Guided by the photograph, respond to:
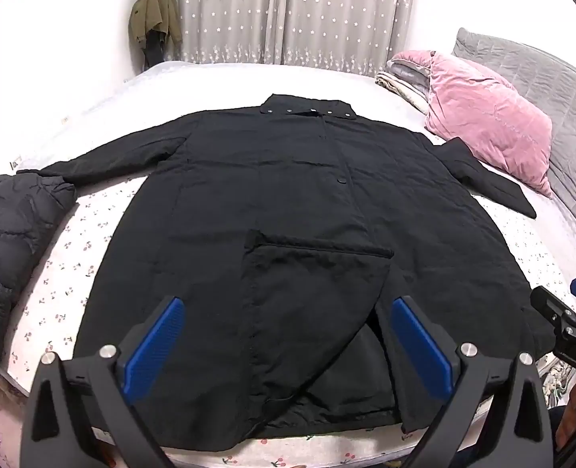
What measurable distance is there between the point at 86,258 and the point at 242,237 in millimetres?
208

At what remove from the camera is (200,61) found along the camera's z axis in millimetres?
2164

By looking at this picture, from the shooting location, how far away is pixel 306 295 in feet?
0.73

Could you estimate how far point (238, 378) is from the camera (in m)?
0.17

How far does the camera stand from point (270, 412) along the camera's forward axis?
0.16m

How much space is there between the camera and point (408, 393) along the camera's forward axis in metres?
0.16

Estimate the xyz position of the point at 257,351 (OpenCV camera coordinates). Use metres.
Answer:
(-0.026, 0.099, 0.190)

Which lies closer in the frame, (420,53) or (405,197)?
(405,197)

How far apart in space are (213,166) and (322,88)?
0.81 m

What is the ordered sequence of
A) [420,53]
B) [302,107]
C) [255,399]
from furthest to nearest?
[420,53], [302,107], [255,399]

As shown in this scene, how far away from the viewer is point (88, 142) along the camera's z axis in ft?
1.48

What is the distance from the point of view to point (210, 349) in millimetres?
188

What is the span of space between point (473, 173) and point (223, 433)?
2.259 feet

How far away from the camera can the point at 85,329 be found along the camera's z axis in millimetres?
173

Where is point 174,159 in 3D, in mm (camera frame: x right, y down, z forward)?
(-196, -128, 381)

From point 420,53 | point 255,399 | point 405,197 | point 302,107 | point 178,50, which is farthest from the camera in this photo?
point 178,50

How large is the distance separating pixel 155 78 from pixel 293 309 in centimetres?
141.0

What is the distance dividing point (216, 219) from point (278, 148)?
218 millimetres

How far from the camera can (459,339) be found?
8.41 inches

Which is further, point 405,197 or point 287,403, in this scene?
point 405,197

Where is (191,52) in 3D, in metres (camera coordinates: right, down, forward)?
(-1.091, -2.040, 2.076)

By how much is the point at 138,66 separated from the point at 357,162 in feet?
9.55
